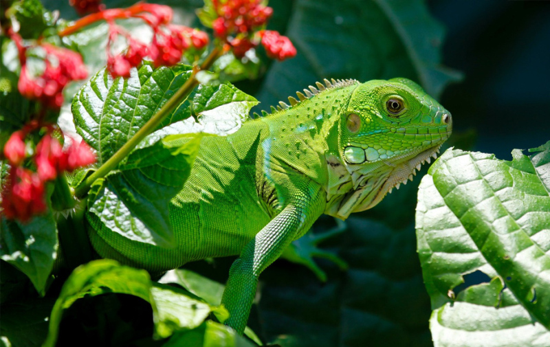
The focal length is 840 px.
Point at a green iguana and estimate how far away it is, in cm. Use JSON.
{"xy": [291, 177], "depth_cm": 49.2}
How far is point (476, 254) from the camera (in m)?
0.428
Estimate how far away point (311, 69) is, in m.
0.719
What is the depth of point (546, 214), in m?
0.430
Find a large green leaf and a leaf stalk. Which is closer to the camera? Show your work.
Large green leaf: pixel (146, 97), depth: about 44.1 cm
Leaf stalk: pixel (149, 125), depth: about 37.8 cm
Depths: 37.8 < 44.1
Answer: leaf stalk
